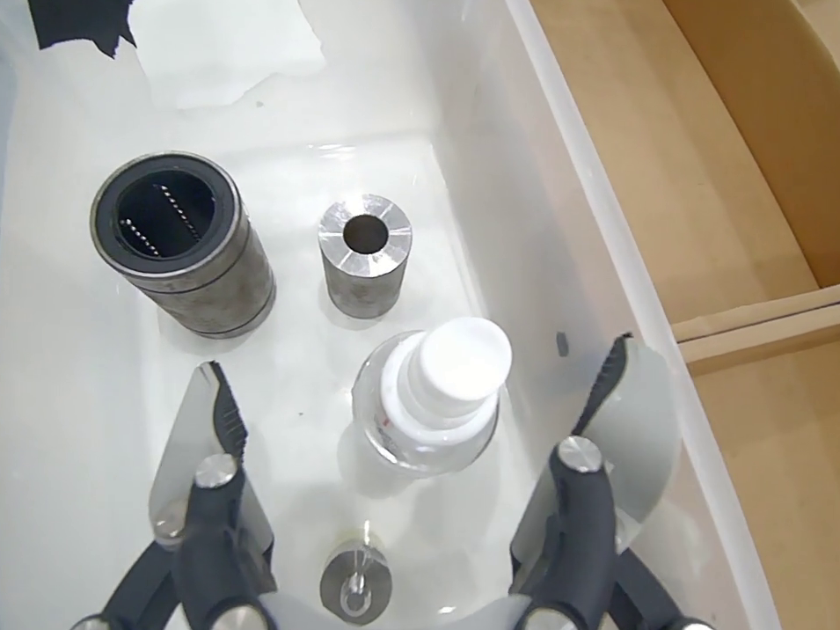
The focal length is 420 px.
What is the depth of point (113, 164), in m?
0.212
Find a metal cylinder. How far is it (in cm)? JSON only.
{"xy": [171, 223], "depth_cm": 17.0}
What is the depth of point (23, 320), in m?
0.136
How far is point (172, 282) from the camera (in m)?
0.143
